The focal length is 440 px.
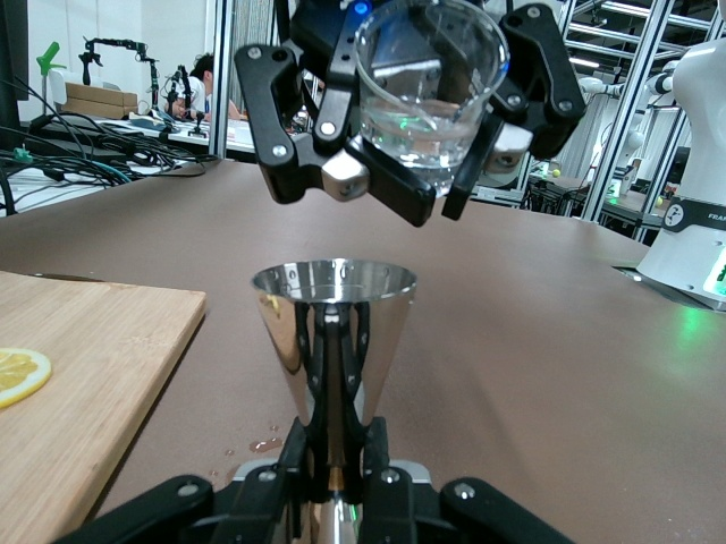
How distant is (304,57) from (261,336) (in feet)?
0.73

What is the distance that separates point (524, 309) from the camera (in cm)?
52.9

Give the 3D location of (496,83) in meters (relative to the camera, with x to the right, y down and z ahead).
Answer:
(0.053, -0.079, 0.178)

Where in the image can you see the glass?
(431, 85)

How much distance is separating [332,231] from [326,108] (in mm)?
542

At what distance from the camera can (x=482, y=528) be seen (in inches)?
3.79

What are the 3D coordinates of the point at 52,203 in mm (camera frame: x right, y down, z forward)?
(-450, -106, 625)

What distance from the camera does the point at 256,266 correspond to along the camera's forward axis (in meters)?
0.51

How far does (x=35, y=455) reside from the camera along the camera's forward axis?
19.2 cm

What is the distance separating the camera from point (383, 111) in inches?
7.21

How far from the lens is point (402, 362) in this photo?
36.1 centimetres

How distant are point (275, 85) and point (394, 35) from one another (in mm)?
58

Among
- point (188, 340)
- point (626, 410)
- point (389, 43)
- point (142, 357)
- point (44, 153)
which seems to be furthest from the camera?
point (44, 153)

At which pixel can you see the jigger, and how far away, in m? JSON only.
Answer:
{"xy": [335, 329], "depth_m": 0.112}

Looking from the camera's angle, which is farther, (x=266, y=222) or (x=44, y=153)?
(x=44, y=153)

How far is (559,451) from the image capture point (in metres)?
0.29

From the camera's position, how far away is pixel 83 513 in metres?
0.18

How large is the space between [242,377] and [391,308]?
0.705ft

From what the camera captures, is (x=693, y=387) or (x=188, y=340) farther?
(x=693, y=387)
